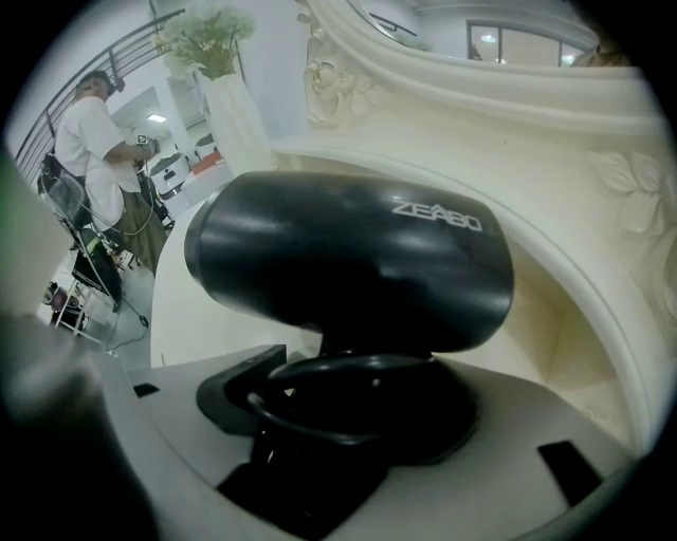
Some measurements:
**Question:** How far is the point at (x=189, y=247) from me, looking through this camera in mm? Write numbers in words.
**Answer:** seventy-three millimetres

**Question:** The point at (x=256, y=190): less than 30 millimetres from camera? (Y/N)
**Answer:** N

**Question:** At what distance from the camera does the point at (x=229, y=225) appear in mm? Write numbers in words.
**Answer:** sixty-five millimetres

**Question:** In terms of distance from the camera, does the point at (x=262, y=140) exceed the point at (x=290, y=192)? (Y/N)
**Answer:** Y

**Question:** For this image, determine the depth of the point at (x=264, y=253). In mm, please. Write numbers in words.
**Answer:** sixty-three millimetres

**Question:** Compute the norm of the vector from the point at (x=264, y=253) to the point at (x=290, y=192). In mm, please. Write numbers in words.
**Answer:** twenty-eight millimetres

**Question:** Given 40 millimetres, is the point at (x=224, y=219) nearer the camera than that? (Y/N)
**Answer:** N

